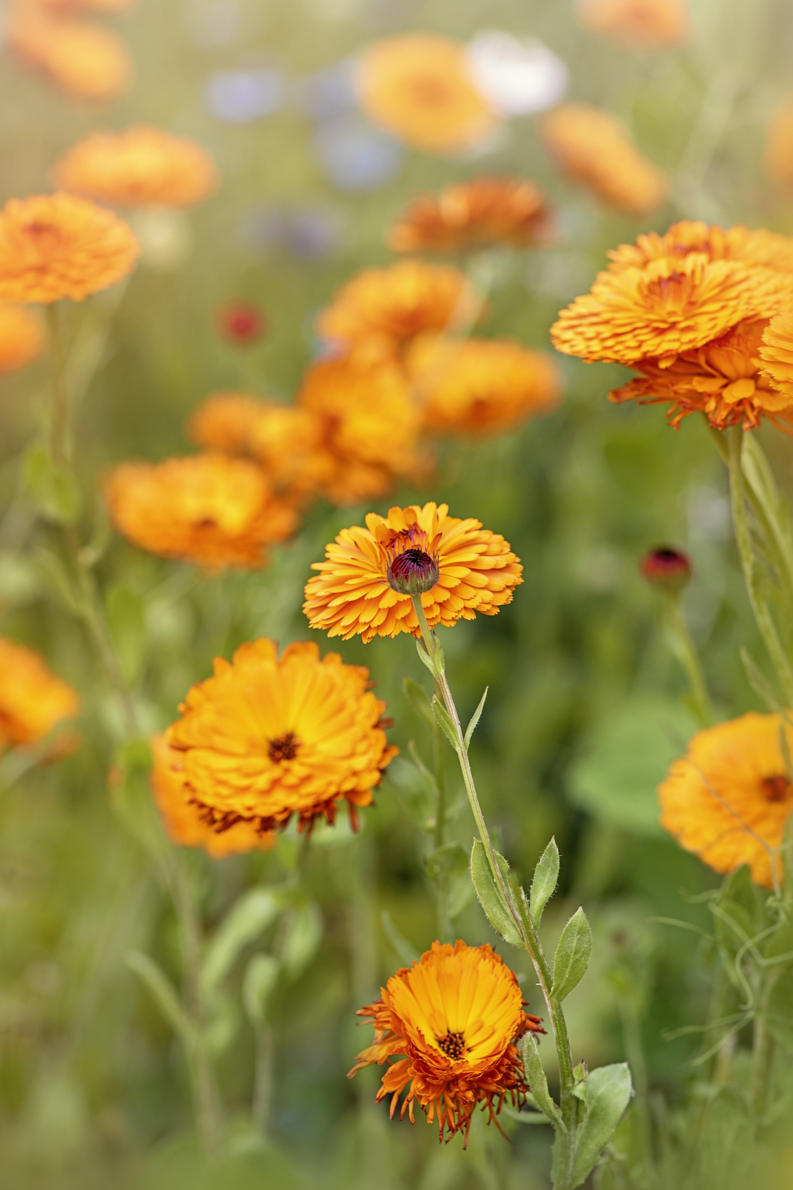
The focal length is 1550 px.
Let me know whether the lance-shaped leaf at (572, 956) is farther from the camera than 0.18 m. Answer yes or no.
yes
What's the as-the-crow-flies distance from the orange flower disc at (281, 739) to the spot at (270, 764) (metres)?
roughly 0.016 m
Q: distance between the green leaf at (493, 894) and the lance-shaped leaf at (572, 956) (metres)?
roughly 0.027 m
